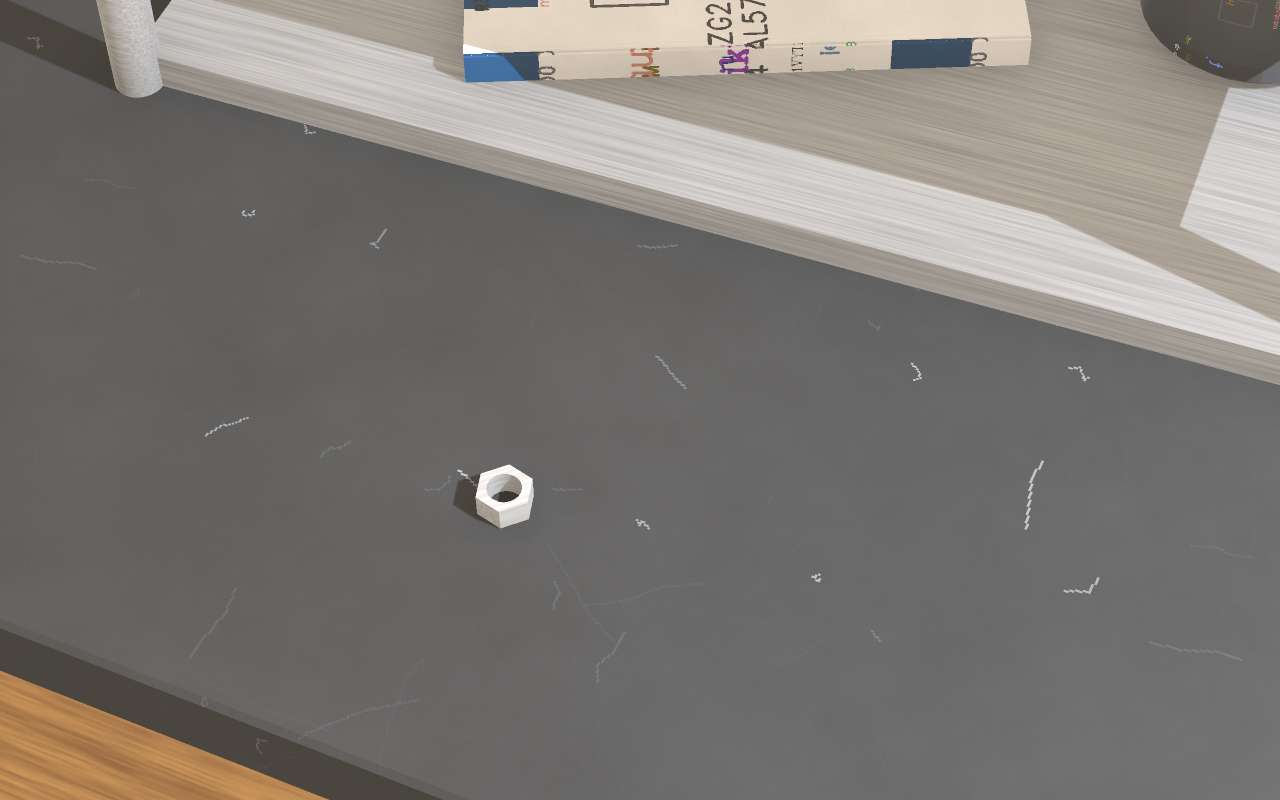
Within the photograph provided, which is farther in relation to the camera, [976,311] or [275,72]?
[275,72]

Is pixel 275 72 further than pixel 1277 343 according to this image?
Yes

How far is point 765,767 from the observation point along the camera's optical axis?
30.59 inches

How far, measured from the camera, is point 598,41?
3.061 ft

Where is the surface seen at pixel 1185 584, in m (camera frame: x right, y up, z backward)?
(0.163, -0.055, -0.815)

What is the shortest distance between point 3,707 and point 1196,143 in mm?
1026

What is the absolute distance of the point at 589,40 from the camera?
0.93 m

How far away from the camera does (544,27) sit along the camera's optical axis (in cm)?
93.8

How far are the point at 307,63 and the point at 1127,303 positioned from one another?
29.3cm

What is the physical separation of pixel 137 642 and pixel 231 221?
0.562ft

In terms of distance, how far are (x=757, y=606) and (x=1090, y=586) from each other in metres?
0.10

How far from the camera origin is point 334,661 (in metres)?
0.80

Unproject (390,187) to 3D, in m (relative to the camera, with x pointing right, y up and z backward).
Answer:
(-0.084, 0.072, -0.926)

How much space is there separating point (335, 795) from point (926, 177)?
0.933 feet

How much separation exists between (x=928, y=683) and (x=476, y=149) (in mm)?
252

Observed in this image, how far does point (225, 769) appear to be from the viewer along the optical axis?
66.12 inches

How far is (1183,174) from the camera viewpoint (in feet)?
2.97

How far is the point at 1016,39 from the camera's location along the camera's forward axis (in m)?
0.93

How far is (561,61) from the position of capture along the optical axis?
3.060 feet

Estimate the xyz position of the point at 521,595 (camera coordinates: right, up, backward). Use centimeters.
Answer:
(-3.5, -5.8, -81.7)
